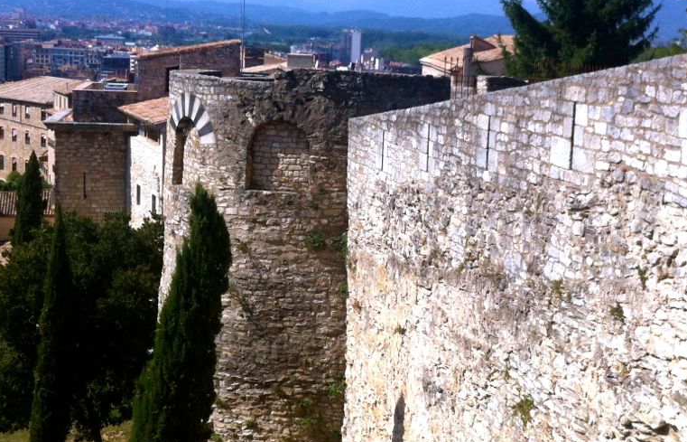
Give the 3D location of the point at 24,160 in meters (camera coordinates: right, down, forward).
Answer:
(-20.45, -3.88, 65.99)

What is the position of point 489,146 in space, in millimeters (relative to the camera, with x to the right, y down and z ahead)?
(1118, -566, 7653)

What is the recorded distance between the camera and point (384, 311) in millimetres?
10686

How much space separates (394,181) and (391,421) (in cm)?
249

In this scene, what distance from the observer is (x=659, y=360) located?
17.7 ft

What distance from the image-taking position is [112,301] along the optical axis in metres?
20.5

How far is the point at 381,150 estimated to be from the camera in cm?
1061

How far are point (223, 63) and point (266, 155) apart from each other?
1793 cm

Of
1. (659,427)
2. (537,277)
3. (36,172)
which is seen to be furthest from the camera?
(36,172)

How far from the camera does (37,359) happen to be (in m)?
18.6

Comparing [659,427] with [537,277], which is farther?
[537,277]

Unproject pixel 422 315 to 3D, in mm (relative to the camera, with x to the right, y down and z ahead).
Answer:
(734, 877, 9364)

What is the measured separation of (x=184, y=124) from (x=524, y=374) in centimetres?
721

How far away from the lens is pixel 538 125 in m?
6.83

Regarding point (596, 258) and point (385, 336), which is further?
point (385, 336)

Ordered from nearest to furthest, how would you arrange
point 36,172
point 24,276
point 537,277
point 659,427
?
point 659,427
point 537,277
point 24,276
point 36,172

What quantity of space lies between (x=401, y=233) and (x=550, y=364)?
3452 mm

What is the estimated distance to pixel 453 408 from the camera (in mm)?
8562

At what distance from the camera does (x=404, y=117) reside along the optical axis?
31.6ft

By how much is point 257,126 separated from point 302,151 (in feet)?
2.04

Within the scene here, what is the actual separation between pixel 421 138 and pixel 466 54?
65.4 feet

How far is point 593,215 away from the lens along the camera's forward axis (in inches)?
241

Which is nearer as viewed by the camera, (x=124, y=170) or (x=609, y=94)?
(x=609, y=94)
